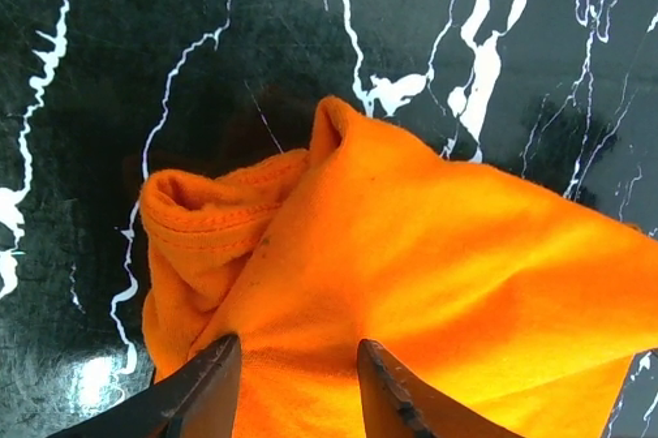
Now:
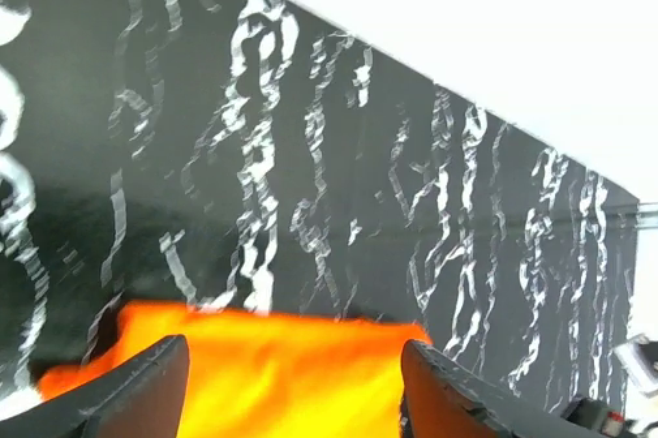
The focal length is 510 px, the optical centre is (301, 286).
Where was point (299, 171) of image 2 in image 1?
out of view
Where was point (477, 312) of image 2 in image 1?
out of view
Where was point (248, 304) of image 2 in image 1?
[452, 102]
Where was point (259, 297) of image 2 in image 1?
[474, 95]
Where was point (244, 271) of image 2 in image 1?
[466, 32]
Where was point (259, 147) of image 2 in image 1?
out of view
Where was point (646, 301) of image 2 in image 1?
out of view
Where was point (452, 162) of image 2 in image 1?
out of view
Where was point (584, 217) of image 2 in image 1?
out of view
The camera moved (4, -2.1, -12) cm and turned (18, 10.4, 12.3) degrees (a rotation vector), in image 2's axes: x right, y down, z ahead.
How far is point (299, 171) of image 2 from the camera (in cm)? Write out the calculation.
Same point in image 1: out of view, so can't triangulate
Depth ~ 31.4 cm
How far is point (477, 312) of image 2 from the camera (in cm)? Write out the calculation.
Same point in image 1: out of view, so can't triangulate
Depth ~ 43.7 cm
